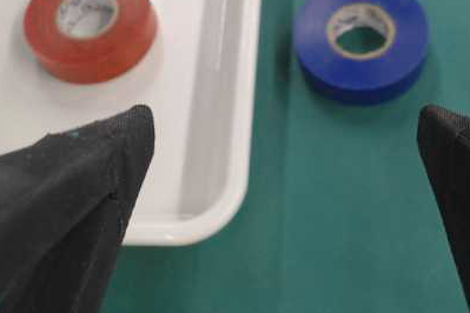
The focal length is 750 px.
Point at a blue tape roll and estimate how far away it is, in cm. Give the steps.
Location: (373, 77)
Edge pixels: (295, 41), (428, 41)
Apparent size = 428 - 295 = 133 px
Physical size ≈ 7.2 cm
Distance from the camera = focal length * physical size / apparent size = 750 * 7.2 / 133 = 40.6 cm
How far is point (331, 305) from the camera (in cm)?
35.9
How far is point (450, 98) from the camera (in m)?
0.408
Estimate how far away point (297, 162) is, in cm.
39.8
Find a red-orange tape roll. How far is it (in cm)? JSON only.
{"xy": [91, 22], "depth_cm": 44.7}
